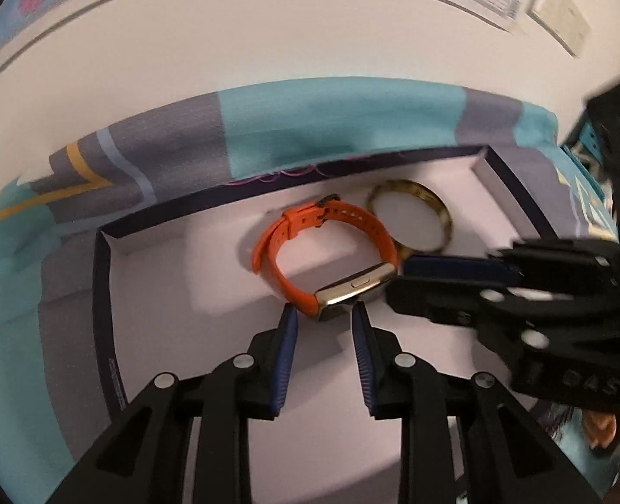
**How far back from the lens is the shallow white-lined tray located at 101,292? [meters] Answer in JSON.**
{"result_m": 0.102}

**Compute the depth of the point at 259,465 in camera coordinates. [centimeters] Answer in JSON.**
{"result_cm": 9.4}

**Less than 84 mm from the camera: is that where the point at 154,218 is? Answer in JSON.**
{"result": false}

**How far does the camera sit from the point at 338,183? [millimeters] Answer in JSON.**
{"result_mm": 160}

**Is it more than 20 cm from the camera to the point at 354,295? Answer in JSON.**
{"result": false}

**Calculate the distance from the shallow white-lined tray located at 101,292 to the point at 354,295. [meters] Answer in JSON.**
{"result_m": 0.124}

